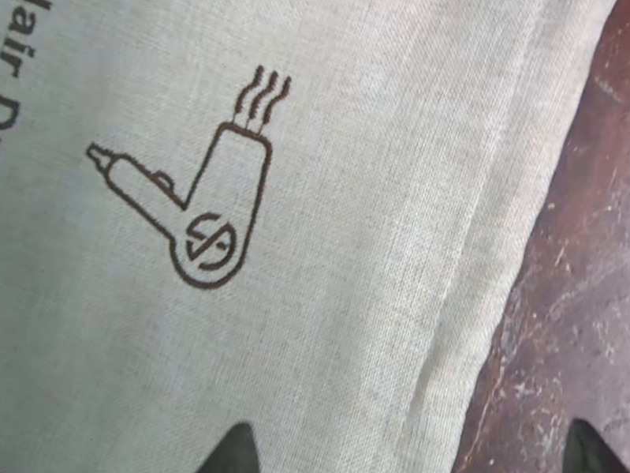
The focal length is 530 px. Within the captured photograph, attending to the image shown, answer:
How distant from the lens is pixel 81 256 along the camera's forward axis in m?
0.205

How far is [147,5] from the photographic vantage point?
18.3cm

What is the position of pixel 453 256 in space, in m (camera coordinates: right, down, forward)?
(0.046, 0.006, 0.172)

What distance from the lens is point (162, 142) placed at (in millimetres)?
192

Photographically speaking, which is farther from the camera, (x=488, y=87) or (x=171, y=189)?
(x=171, y=189)

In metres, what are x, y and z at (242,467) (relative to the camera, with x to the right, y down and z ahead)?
(-0.010, 0.034, 0.096)

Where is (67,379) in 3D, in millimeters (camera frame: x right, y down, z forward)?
(-82, 43, 210)

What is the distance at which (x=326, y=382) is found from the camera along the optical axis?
0.191 m

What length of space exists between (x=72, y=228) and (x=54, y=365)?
0.044 metres

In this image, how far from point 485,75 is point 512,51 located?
0.011 metres

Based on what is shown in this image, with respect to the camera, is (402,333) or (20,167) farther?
(20,167)

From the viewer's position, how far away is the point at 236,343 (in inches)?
7.67

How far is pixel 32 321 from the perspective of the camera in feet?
0.691

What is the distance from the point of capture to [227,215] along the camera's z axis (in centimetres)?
19.1

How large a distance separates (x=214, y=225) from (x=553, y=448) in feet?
0.440

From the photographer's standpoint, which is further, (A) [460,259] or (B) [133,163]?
(B) [133,163]

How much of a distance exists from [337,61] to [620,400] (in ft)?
0.466

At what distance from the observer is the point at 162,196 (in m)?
0.195

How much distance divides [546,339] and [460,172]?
6.0 cm

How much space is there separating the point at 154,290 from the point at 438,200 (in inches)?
4.00

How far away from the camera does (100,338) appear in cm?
20.6
